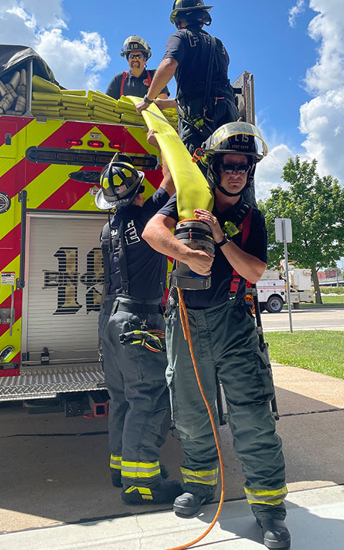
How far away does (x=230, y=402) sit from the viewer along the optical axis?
2502 mm

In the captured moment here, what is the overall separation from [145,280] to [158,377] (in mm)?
676

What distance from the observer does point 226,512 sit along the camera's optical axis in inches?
102

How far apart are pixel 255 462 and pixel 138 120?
3124 mm

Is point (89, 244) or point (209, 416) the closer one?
point (209, 416)

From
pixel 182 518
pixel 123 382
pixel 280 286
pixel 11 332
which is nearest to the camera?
pixel 182 518

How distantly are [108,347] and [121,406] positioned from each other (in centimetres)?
43

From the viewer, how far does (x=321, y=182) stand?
29.0 metres

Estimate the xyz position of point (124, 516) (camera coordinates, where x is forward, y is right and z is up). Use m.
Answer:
(2.60, -0.28, -1.42)

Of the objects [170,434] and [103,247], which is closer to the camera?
[103,247]

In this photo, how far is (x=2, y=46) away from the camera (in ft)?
12.7

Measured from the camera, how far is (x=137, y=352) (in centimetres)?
291

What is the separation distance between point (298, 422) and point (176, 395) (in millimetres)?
2369

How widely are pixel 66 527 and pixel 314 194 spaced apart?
28928 millimetres

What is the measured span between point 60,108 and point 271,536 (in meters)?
3.60

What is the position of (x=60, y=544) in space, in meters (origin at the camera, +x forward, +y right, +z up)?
(2.30, -0.58, -1.40)

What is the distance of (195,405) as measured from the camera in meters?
2.58

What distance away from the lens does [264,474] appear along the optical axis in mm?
2363

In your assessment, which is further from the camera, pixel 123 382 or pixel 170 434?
pixel 170 434

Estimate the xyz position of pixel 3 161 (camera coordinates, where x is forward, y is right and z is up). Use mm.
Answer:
(3689, -1406, 948)

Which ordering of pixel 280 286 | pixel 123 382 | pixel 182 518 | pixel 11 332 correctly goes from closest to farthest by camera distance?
pixel 182 518 < pixel 123 382 < pixel 11 332 < pixel 280 286

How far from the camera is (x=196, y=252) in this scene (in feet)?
7.22

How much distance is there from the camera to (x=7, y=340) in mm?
3629
